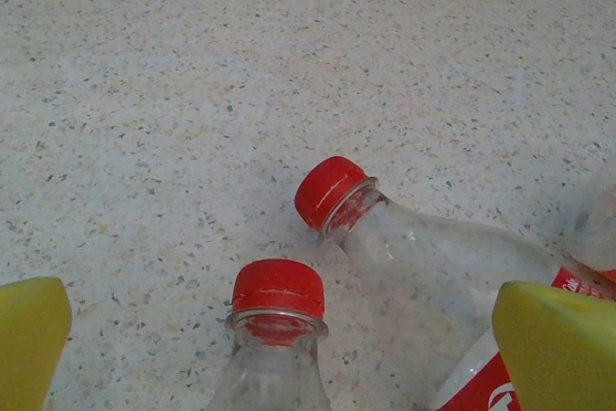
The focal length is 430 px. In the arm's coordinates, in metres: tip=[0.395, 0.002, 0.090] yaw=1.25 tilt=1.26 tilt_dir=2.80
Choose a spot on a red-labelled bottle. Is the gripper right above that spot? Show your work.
Red-labelled bottle: pixel (271, 373)
Spot straight below the gripper: (268, 377)
Offset right in the image ~ 0.001 m
Offset up in the image ~ 0.001 m
Image right, in the arm's axes = (cos(yaw), sin(yaw)) = (cos(1.25), sin(1.25)) = (0.315, 0.949)
Image up, in the arm's axes = (-sin(yaw), cos(yaw)) = (-0.949, 0.315)
Move = offset right * image right + offset up * image up = 0.001 * (0.315, 0.949) + 0.001 * (-0.949, 0.315) = (-0.001, 0.001) m
Target = tip + move = (0.395, 0.002) + (-0.001, 0.001) = (0.394, 0.003) m
Distance to move = sqrt((-0.001)**2 + 0.001**2) = 0.001 m
Lined up (within 0.02 m)? 0.001 < 0.02, so yes
